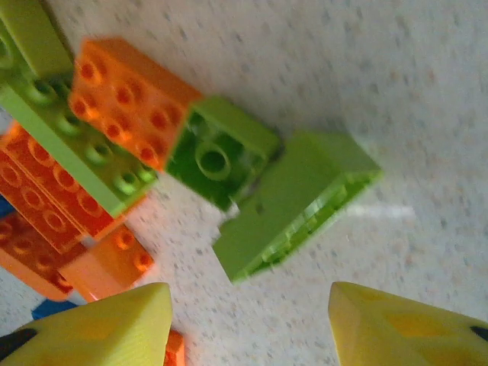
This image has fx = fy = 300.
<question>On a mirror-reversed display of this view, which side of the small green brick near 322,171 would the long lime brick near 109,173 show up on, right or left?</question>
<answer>Right.</answer>
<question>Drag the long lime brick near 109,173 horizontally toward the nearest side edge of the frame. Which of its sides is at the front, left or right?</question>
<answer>Left.</answer>
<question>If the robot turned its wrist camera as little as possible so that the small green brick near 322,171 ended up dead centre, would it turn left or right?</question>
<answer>Right.</answer>
